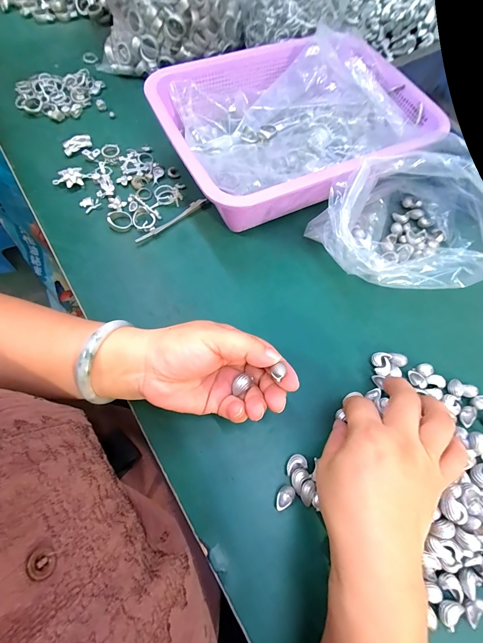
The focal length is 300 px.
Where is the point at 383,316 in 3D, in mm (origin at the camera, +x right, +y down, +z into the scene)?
(158, -5, 334)

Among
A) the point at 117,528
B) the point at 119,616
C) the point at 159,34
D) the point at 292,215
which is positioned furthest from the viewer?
the point at 159,34

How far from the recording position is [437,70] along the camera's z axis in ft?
1.476

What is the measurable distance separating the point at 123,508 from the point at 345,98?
463 mm

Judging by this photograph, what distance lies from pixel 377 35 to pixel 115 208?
0.562m

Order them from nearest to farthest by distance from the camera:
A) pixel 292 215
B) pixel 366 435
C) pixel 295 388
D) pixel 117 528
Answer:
pixel 117 528
pixel 366 435
pixel 295 388
pixel 292 215

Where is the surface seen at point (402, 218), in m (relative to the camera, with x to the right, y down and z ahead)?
(0.200, -0.128, 0.375)

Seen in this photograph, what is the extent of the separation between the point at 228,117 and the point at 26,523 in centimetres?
44.7

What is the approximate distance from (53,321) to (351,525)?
255mm

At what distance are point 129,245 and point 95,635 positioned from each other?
1.036 feet

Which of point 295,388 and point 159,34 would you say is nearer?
point 295,388

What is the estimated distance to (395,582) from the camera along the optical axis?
16.8 cm

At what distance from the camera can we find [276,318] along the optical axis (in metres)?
0.323

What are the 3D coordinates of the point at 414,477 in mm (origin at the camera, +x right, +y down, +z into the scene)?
(111, 101, 194)

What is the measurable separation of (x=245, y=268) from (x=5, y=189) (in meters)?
0.673

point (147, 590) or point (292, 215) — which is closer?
point (147, 590)

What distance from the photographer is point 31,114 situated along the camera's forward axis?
0.418 meters

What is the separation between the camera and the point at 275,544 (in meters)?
0.241

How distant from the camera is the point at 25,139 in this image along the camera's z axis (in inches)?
15.85

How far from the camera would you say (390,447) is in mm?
198

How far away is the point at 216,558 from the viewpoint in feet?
0.770

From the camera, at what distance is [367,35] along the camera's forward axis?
21.08 inches
